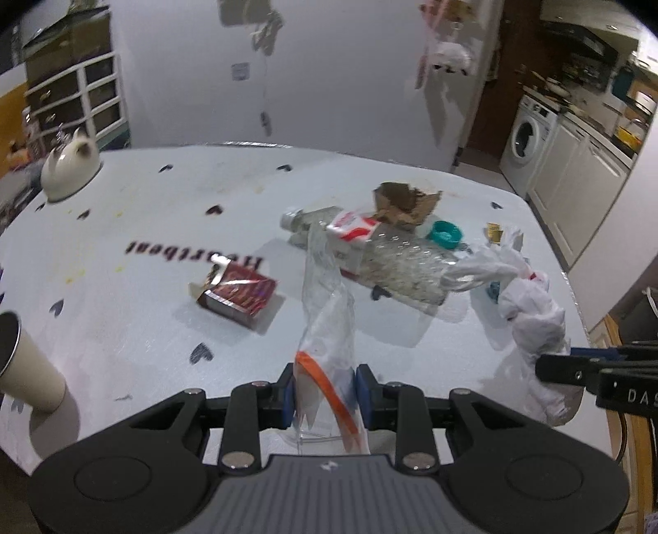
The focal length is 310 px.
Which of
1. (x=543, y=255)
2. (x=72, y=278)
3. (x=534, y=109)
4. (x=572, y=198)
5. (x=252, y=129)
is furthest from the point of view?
(x=534, y=109)

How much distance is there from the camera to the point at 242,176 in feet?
1.701

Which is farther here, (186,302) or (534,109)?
(534,109)

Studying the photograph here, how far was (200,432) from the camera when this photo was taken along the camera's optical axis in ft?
0.266

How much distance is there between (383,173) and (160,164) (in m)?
0.478

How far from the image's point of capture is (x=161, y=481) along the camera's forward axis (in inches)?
1.89

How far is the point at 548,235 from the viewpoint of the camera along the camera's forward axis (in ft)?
5.690

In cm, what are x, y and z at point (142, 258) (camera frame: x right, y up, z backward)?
(-26.5, 5.8, -37.5)

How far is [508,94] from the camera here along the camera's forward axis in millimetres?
2032

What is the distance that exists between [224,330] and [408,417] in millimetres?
274

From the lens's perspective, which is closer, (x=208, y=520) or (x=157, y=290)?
(x=208, y=520)

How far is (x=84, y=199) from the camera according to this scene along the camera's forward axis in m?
0.470

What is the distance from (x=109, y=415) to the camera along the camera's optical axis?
0.239 m

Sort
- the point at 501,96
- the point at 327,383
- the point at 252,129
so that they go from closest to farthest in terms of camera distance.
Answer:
the point at 327,383 → the point at 252,129 → the point at 501,96

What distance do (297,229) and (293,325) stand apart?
12.9cm

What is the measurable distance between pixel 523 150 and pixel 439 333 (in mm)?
2546

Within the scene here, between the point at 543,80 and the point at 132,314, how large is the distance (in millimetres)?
3151

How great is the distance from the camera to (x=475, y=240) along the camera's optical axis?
1.489 ft

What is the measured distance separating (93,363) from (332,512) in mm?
355

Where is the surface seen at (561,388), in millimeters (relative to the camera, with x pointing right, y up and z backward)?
(163, -62, -163)

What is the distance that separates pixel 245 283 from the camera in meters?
0.331

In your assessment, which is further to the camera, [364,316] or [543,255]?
[543,255]

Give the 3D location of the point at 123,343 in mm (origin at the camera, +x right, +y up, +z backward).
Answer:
(-236, -50, -293)
